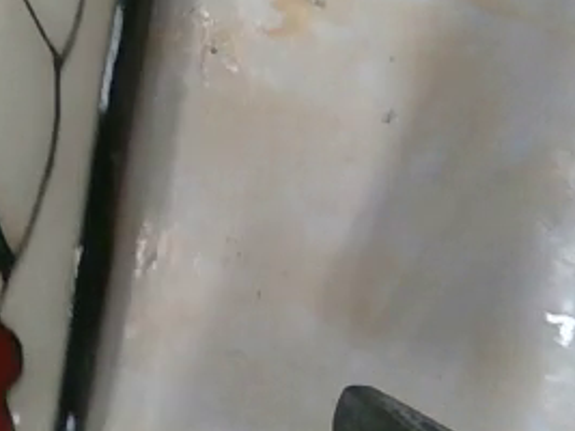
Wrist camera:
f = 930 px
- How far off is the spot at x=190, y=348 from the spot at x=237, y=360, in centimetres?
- About 0.9 centimetres
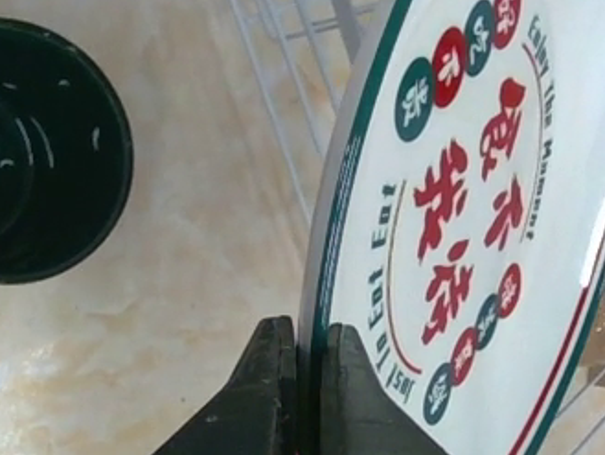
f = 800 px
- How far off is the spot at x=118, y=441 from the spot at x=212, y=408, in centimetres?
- About 30.4 centimetres
